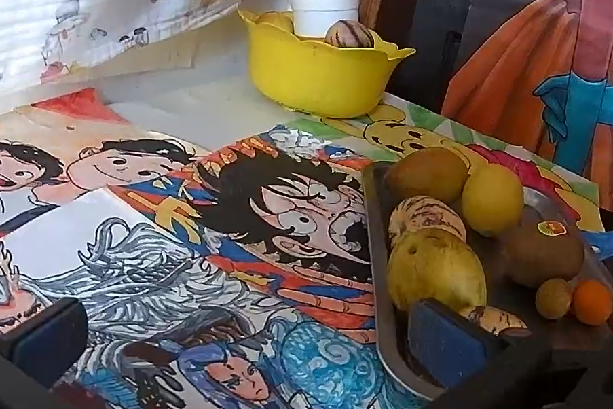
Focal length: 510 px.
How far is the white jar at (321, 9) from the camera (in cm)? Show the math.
Actual size ≈ 7.8 cm
Endpoints: (291, 8), (358, 11)
Size in the image = √((358 − 291)² + (11 − 8)²) = 67 px
Distance from the camera = focal length × actual size ÷ size in the image = 510 × 7.8 ÷ 67 = 59.4 cm
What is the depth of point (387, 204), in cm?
40.5
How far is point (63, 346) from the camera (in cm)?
11.7
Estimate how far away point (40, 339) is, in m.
0.11
